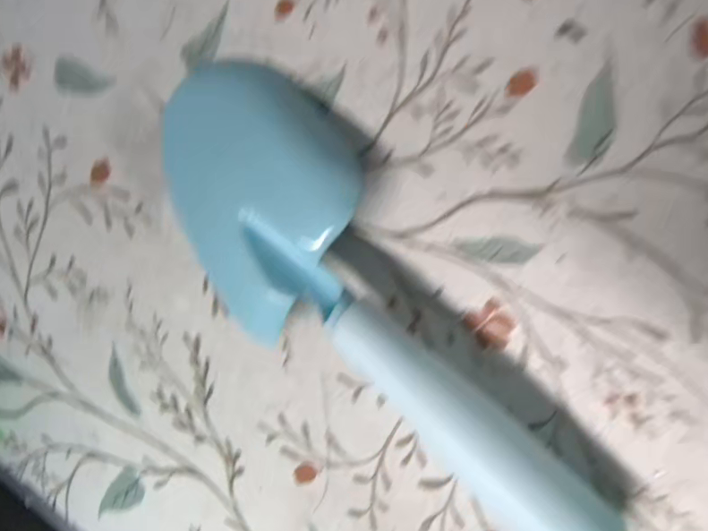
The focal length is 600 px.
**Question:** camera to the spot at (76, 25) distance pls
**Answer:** 10.4 in

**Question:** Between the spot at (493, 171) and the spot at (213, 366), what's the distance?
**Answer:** 5.2 in

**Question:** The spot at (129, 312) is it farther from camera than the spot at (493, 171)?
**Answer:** yep

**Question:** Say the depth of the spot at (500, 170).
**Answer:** 7.0 in

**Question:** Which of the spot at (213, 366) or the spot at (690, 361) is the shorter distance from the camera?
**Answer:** the spot at (690, 361)

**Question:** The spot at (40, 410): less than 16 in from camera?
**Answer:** yep

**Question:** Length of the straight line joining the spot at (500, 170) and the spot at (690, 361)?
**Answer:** 3.0 in

